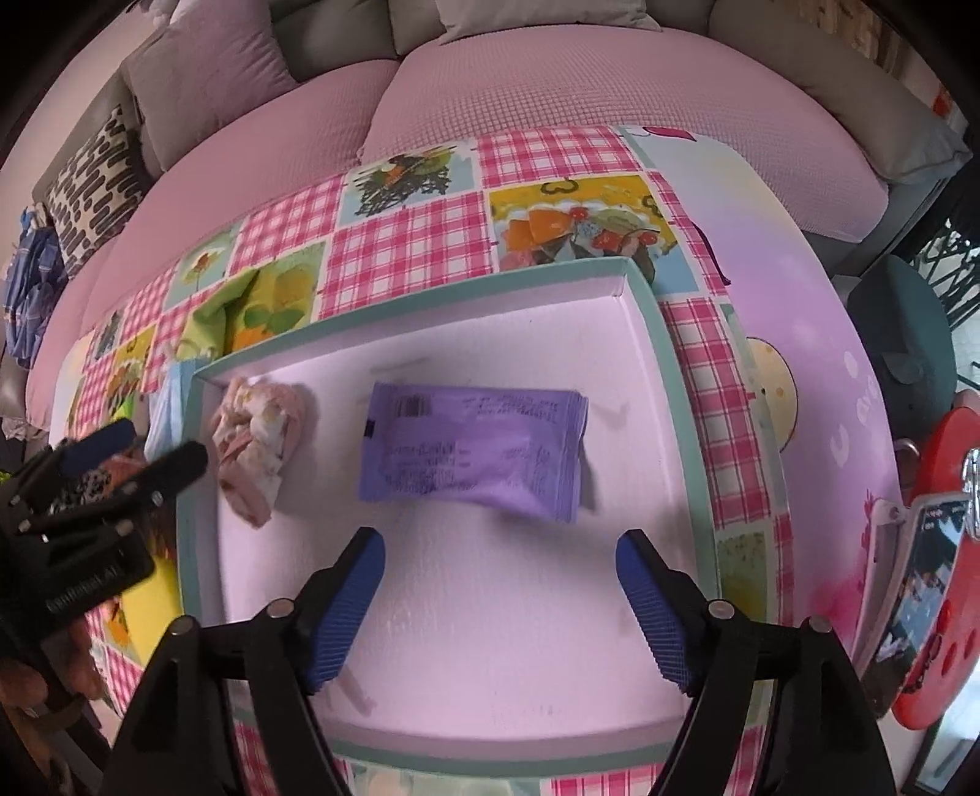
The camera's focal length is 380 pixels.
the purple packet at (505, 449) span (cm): 10.1
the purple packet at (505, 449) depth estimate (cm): 16.0
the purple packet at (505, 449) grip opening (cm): 5.1
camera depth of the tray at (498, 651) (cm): 15.5
